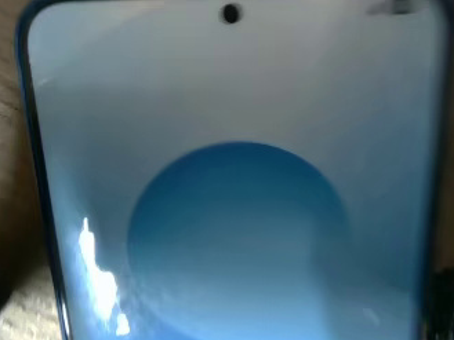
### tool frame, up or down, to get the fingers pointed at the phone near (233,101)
up

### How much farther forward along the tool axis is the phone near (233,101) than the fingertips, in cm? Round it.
about 1 centimeter

